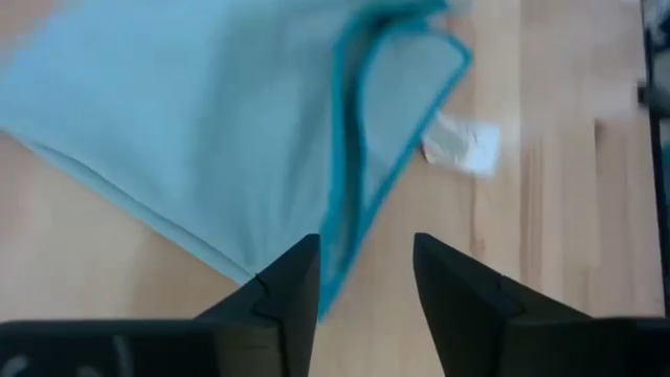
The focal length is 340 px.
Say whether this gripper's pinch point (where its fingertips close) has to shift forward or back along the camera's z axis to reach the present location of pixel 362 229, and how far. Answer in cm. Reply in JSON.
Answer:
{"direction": "forward", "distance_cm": 8.3}

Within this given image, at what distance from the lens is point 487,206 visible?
23.5 centimetres

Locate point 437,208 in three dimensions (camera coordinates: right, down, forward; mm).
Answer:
(64, 11, 217)

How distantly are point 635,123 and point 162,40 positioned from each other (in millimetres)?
414

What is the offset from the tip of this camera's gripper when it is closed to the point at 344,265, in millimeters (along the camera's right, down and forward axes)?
(-6, 21, 76)

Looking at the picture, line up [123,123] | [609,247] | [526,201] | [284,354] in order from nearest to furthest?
1. [284,354]
2. [123,123]
3. [526,201]
4. [609,247]

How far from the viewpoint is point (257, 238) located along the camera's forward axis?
0.555ft

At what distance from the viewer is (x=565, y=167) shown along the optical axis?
0.277 metres

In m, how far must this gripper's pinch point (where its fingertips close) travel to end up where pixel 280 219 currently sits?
0.077

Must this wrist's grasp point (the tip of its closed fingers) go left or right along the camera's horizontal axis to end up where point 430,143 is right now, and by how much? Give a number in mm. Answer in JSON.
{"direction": "right", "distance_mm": 51}

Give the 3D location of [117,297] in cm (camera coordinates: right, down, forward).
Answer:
(-9.3, 4.5, 14.3)

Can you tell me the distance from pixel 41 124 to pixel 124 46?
4.9 cm

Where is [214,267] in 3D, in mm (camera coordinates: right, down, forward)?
(-58, 36, 159)

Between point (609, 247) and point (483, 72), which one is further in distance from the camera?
point (609, 247)

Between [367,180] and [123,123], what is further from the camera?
[367,180]

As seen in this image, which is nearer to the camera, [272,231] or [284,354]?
[284,354]

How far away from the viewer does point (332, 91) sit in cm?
19.8

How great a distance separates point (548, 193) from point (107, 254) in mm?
290

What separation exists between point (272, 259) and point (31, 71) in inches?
5.18

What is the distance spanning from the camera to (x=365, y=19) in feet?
0.701

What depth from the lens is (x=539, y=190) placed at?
0.852 feet

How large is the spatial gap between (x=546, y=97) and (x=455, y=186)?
0.433 ft

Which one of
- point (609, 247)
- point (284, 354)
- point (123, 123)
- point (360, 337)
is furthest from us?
point (609, 247)

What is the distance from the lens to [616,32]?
0.339 m

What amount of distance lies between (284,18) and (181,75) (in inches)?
2.67

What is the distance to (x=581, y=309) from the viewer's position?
0.852ft

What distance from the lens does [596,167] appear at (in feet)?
0.963
